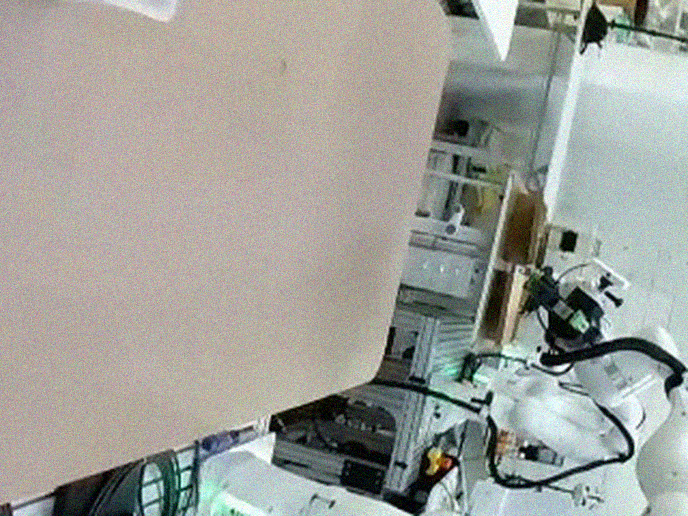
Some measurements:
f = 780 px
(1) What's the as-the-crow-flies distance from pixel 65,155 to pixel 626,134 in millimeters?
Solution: about 4424 mm
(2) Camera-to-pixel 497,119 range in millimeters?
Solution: about 4438 mm
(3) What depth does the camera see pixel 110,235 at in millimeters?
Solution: about 520 mm
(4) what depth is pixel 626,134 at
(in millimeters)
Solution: about 4424 mm
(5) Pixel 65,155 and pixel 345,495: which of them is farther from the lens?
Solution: pixel 345,495
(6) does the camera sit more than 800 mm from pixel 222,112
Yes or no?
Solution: no
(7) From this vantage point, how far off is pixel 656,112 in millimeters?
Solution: about 4021 mm
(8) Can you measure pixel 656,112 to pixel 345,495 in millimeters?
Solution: about 3590 mm
